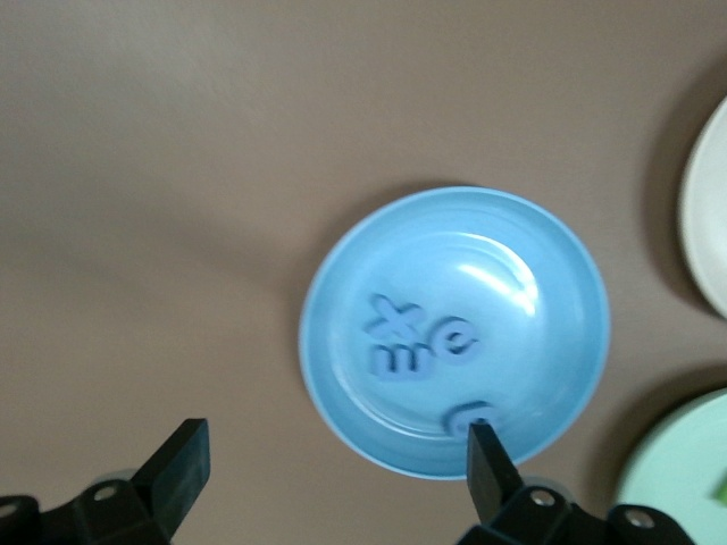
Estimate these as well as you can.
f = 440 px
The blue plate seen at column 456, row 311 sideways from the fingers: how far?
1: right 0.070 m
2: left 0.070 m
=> 1
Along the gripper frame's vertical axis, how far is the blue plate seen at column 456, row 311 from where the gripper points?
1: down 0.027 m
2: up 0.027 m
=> 2
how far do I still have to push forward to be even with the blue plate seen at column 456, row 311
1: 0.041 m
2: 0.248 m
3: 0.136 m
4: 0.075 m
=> 3
